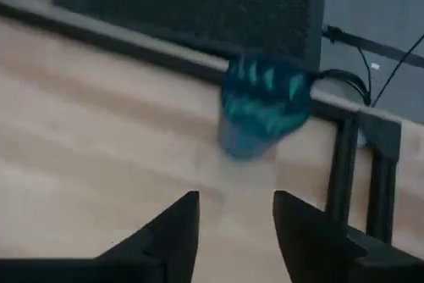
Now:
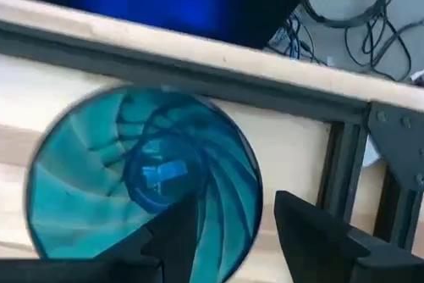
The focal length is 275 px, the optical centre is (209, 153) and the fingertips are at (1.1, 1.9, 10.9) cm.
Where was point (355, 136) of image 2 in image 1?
[351, 128]
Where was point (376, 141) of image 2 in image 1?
[363, 131]
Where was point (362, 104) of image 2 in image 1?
[353, 112]
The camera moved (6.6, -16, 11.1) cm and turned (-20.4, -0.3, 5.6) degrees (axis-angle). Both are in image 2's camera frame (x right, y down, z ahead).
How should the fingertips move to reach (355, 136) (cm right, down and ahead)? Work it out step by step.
In image 1: (351, 128)
Lens distortion: small
Corrected for the turn = (351, 128) rotated by (20.4, 0.3, -5.6) degrees = (361, 5)
Disparity in y = 5 − 136 = -131 px
Pixels from centre = 5 − 153 = -148 px
Depth = (focal length × move down − pixels from centre × move ahead) ÷ disparity = (275 × (-16) − (-148) × 11.1) ÷ (-131) = (-4400 − (-1642.8)) ÷ (-131) = -2757.2 ÷ (-131) = 21.0 cm
Right of the camera = (x − centre x) × depth ÷ focal length = (355 − 209) × 21.0 ÷ 275 = 11.1 cm
Down from the camera = (y − centre y) × depth ÷ focal length = (136 − 153) × 21.0 ÷ 275 = -1.3 cm
Offset = (right, down, depth) − fingertips = (11.1, -1.3, 21.0) − (1.1, 1.9, 10.9) = (10.0, -3.2, 10.1) cm
If I closed now, would that point be between the fingertips? no
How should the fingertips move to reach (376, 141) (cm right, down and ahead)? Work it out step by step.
In image 1: (363, 131)
Lens distortion: small
Corrected for the turn = (363, 131) rotated by (20.4, 0.3, -5.6) degrees = (374, 7)
Disparity in y = 7 − 141 = -134 px
Pixels from centre = 7 − 153 = -146 px
Depth = (focal length × move down − pixels from centre × move ahead) ÷ disparity = (275 × (-16) − (-146) × 11.1) ÷ (-134) = (-4400 − (-1620.6)) ÷ (-134) = -2779.4 ÷ (-134) = 20.7 cm
Right of the camera = (x − centre x) × depth ÷ focal length = (376 − 209) × 20.7 ÷ 275 = 12.6 cm
Down from the camera = (y − centre y) × depth ÷ focal length = (141 − 153) × 20.7 ÷ 275 = -0.9 cm
Offset = (right, down, depth) − fingertips = (12.6, -0.9, 20.7) − (1.1, 1.9, 10.9) = (11.5, -2.8, 9.8) cm
If I closed now, would that point be between the fingertips? no
